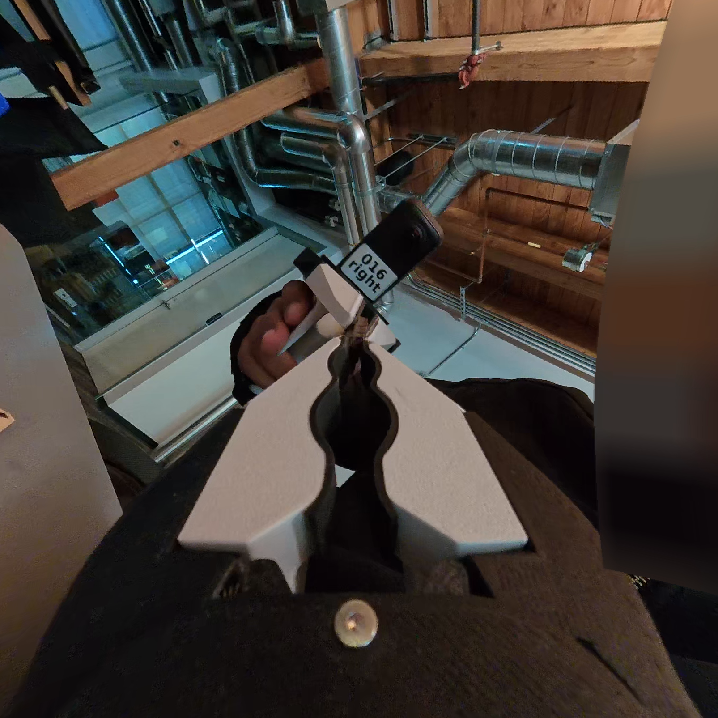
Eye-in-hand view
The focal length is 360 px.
### Okay, the point at (439, 467) versus the point at (285, 308): which one's closer to the camera?
point at (439, 467)

### Figure out the depth difference between the point at (327, 102) and the closer point at (275, 373)
Give it in cm. No need to be exact.
302

### How far away from the viewer does the point at (490, 37) sit? Give it in cm. No need to be exact.
242

